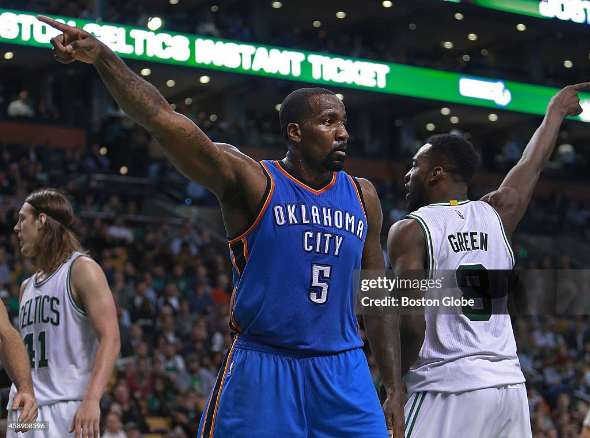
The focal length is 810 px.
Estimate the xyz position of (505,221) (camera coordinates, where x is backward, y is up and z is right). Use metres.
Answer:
(-4.41, -0.02, 1.15)

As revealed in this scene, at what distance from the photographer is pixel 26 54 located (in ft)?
66.1

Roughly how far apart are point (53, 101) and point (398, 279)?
63.6 ft

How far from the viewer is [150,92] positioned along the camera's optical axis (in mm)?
3049

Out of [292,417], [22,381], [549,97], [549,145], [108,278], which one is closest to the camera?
[292,417]

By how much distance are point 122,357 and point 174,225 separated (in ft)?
20.5

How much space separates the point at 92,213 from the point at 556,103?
11.4m

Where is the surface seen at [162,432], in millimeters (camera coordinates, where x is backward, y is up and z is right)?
(-9805, -2582, -1608)

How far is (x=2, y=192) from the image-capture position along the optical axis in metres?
14.6

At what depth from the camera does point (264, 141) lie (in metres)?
22.2

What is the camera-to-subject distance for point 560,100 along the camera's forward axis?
4.93 metres

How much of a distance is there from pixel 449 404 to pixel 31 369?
226cm

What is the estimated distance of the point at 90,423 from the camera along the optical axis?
12.9 ft

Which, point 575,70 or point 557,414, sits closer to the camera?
point 557,414

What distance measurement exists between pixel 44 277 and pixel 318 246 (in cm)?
189

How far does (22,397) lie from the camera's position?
381cm

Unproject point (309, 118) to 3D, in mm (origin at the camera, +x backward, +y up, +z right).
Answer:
(-3652, 455, 66)

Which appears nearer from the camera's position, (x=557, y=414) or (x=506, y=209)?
(x=506, y=209)

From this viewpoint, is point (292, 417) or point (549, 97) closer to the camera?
point (292, 417)

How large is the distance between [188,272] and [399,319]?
10.8 meters

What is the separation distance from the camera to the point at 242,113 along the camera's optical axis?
24234 millimetres

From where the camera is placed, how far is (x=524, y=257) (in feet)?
66.7

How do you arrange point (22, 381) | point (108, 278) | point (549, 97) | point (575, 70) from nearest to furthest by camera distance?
1. point (22, 381)
2. point (108, 278)
3. point (549, 97)
4. point (575, 70)
